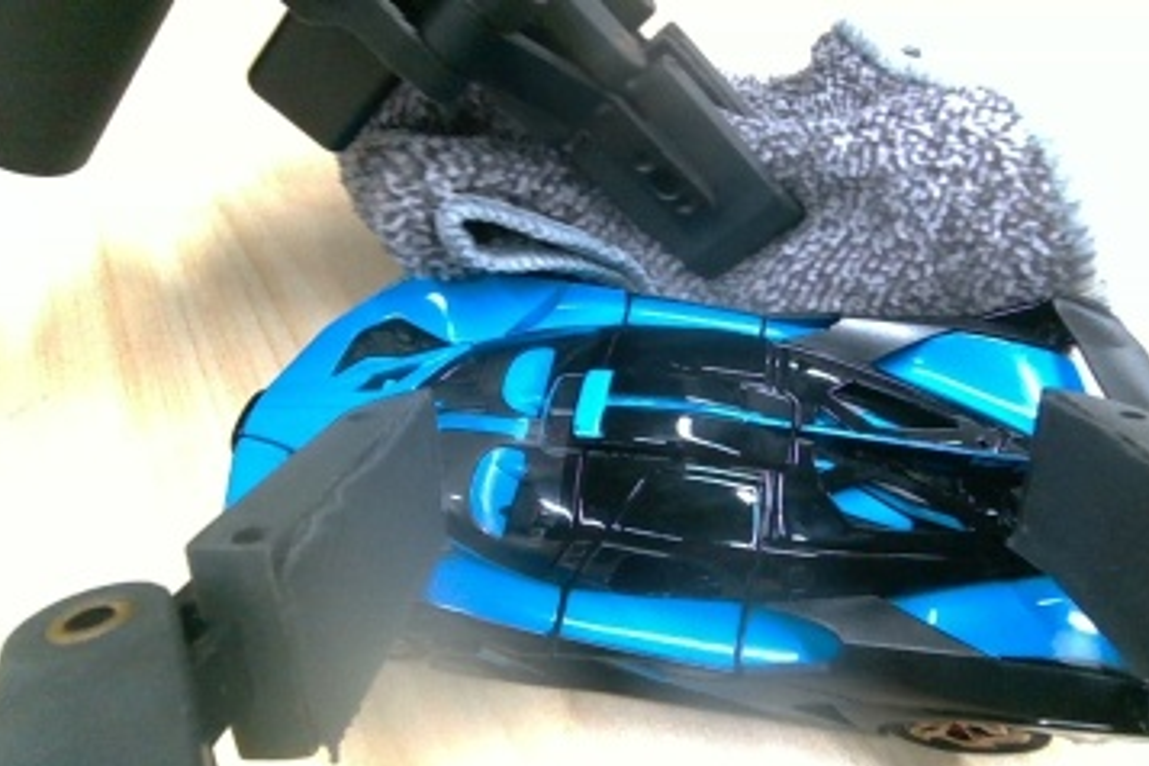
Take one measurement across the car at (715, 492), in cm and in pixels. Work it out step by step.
Physical span: about 6.3 cm
Edge pixels: (707, 704), (723, 309)
Apparent span = sqrt((723 - 707)^2 + (704 - 309)^2) = 395 px
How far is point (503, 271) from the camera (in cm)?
12.6
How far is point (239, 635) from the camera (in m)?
0.061
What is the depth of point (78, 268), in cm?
15.9
